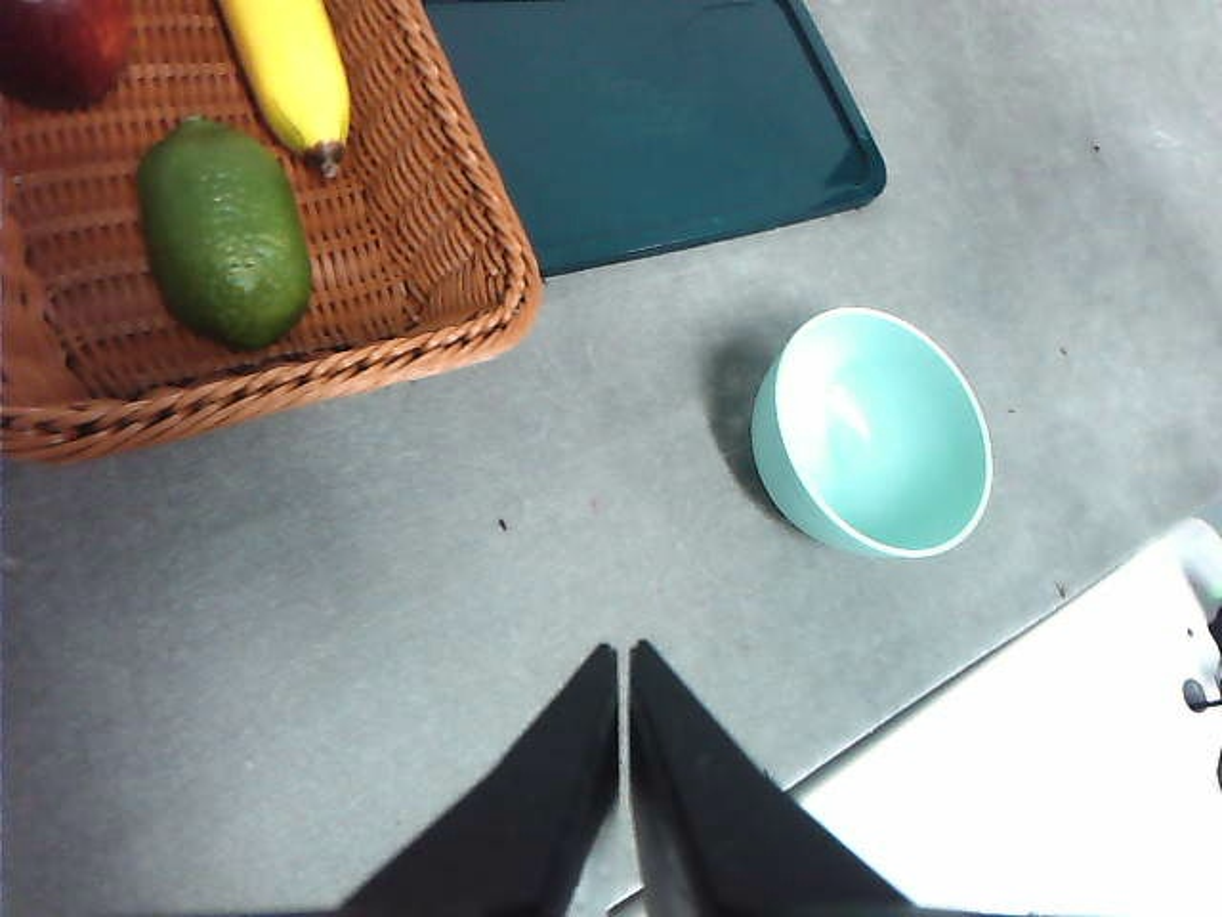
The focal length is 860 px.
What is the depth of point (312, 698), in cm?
31.5
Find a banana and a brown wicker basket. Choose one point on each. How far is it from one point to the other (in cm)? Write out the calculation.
Banana: pixel (281, 37), depth ≈ 34.1 cm
Brown wicker basket: pixel (426, 272), depth ≈ 36.4 cm
Difference across the image ≈ 10.0 cm
Depth difference = 36.4 - 34.1 = 2.3 cm
Total distance = √(difference across the image² + depth difference²) = √(10.0² + 2.3²) = 10.3 cm
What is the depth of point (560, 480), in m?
0.38
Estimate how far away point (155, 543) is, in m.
0.31
